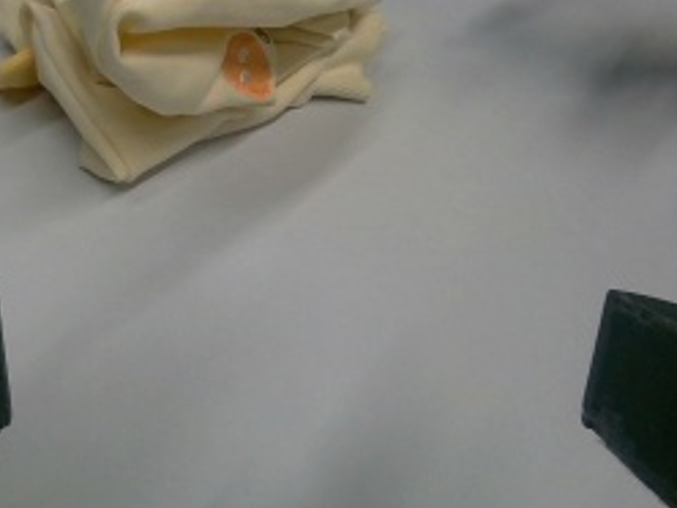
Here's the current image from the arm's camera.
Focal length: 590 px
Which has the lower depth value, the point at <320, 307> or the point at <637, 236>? The point at <320, 307>
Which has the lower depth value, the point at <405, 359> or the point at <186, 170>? The point at <405, 359>
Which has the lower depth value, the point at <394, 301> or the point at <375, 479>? The point at <375, 479>
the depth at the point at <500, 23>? 393 mm
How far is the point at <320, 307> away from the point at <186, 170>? 82 mm
